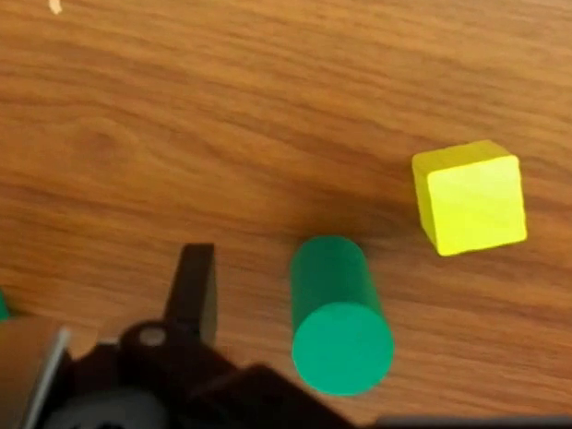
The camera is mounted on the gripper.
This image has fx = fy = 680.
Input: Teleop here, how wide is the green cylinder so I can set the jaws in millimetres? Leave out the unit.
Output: 26
